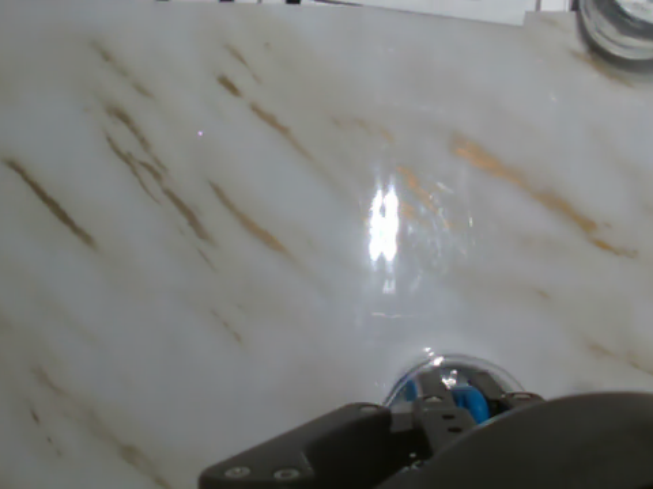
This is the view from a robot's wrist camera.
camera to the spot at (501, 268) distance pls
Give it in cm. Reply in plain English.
The spot at (501, 268) appears at a camera distance of 37.1 cm.

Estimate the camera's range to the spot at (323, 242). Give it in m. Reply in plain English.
From the viewpoint of this photo, the spot at (323, 242) is 0.385 m away.

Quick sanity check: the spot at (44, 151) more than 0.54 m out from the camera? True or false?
False

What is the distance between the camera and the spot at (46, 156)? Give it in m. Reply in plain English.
In camera coordinates, the spot at (46, 156) has a depth of 0.413 m.

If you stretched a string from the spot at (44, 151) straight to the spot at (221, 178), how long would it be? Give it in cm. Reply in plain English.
The actual distance between the spot at (44, 151) and the spot at (221, 178) is close to 12.0 cm.

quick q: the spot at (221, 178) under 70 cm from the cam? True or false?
True

